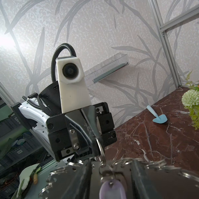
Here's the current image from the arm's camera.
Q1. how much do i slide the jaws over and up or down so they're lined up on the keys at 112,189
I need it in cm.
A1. 0.3 cm to the right and 0.1 cm down

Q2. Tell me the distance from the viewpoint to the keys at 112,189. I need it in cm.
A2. ~8.0 cm

